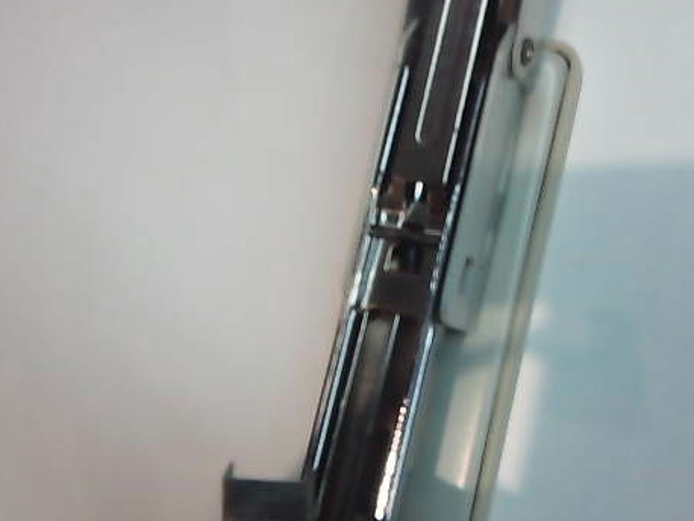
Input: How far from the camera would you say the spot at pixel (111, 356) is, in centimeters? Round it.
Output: 17 centimeters, roughly.
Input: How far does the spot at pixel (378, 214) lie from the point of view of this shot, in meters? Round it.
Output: The camera is 0.12 meters from the spot at pixel (378, 214).
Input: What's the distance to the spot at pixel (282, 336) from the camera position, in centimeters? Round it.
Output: Roughly 15 centimeters.
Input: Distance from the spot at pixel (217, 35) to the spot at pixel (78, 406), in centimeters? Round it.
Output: About 10 centimeters.
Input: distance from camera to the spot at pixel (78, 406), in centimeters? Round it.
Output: Looks like 17 centimeters.
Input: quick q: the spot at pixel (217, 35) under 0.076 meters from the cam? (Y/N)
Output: N
